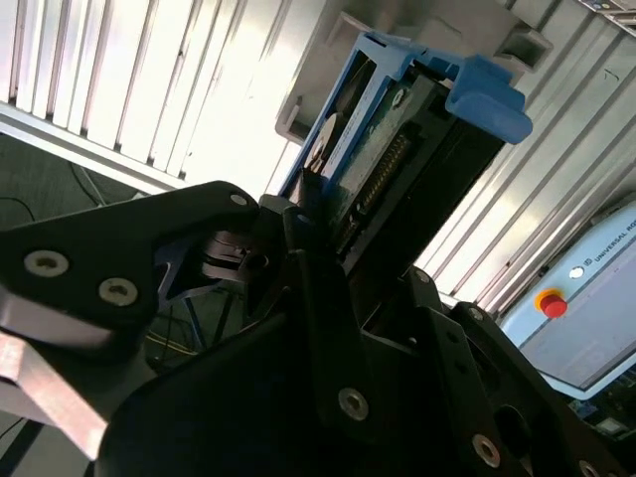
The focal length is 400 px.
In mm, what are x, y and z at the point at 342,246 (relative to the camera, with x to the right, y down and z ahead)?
(8, 3, 117)

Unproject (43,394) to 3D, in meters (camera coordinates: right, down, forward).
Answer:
(-0.045, 0.026, 0.064)

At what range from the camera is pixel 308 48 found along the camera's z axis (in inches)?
16.22

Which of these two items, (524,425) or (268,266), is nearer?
(524,425)

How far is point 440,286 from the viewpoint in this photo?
1.828ft

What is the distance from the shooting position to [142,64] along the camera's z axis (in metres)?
0.42

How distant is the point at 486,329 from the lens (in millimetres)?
114

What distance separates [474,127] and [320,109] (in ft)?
1.16

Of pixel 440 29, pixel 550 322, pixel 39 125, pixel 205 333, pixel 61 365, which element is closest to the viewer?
pixel 61 365

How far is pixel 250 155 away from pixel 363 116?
0.35 metres

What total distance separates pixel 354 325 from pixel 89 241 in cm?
5.5

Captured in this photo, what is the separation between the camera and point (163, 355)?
1.76 m

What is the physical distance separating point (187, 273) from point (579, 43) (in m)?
0.48

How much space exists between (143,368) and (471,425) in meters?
0.06

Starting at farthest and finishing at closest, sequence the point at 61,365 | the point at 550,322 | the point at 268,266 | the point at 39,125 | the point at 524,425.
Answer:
the point at 550,322
the point at 39,125
the point at 268,266
the point at 524,425
the point at 61,365

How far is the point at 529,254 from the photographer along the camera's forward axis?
52.9 cm

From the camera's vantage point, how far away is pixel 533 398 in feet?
0.31

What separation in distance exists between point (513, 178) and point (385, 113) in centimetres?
41.6

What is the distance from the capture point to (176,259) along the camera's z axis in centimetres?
9.5

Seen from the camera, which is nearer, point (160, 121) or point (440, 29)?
point (440, 29)

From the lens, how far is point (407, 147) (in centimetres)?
10.3

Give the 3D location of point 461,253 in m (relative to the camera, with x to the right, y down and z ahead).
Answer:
(0.196, 0.023, 0.531)

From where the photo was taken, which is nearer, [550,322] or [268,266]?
[268,266]
